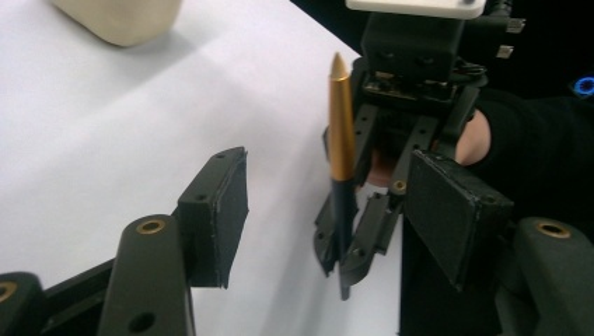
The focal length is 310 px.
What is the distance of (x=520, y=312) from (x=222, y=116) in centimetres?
24.4

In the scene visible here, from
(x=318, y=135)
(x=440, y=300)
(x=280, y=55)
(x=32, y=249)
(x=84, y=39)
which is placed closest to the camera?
(x=32, y=249)

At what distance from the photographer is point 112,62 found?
0.770 feet

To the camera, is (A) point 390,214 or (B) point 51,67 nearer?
(A) point 390,214

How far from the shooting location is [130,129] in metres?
0.213

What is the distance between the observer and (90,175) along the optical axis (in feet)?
0.598

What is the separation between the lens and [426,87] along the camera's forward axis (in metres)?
0.155

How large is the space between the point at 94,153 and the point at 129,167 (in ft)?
0.071

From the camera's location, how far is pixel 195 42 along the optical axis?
0.977 ft

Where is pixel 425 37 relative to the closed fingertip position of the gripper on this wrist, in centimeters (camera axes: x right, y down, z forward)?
(4.5, -5.8, 1.8)

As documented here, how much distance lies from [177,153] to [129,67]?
3.31 inches

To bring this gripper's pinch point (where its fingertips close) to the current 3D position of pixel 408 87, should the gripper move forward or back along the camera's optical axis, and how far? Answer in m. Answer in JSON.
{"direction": "forward", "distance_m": 0.047}

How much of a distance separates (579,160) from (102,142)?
1.248 feet

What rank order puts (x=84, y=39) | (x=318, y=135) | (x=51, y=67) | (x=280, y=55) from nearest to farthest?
1. (x=51, y=67)
2. (x=84, y=39)
3. (x=318, y=135)
4. (x=280, y=55)

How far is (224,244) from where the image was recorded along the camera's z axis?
0.080 m

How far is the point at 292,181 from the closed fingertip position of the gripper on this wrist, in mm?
157

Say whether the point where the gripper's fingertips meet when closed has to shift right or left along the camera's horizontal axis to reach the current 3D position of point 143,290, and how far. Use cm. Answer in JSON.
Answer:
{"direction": "left", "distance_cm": 3.6}

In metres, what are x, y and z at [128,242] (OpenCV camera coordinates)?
(-0.035, 0.015, 0.063)

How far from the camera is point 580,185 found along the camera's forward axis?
0.275m

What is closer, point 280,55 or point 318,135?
point 318,135

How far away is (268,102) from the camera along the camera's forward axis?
30.7 cm

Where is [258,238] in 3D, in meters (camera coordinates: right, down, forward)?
(-0.028, 0.051, 0.220)

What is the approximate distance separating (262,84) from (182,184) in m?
0.151

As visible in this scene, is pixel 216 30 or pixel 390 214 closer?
pixel 390 214

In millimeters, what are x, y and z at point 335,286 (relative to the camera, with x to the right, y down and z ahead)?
(29, 91, 233)

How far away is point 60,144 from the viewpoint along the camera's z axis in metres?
0.183

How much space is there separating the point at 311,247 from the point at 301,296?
39mm
